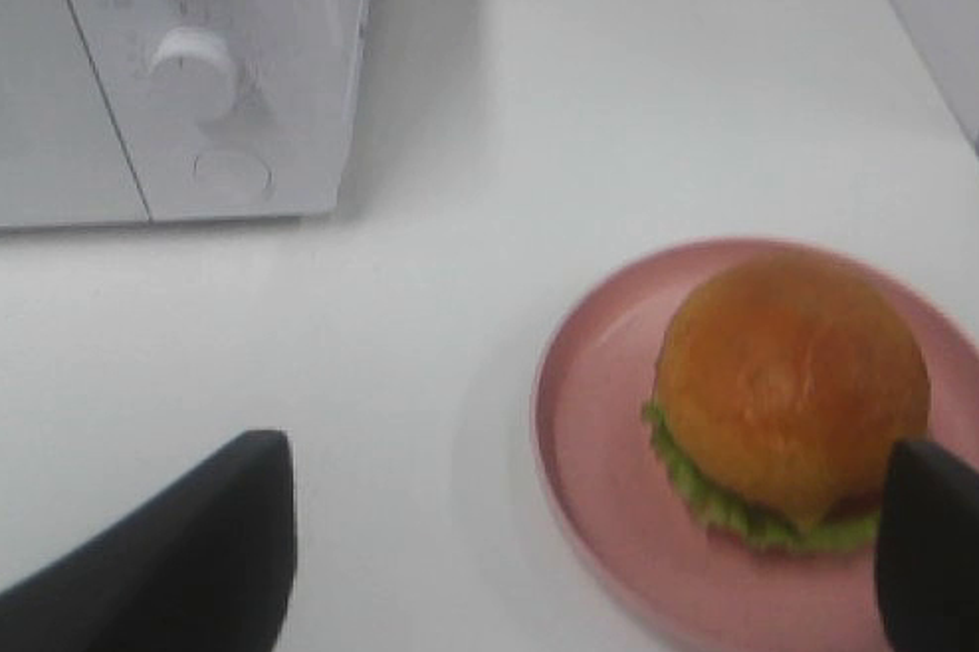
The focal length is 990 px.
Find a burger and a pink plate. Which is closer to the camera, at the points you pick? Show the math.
Burger: at (793, 391), depth ≈ 32.5 cm
Pink plate: at (595, 405), depth ≈ 42.6 cm
Compare the depths: 32.5 < 42.6
Answer: burger
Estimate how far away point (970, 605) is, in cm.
9.8
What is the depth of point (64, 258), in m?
0.52
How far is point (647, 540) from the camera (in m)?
0.39
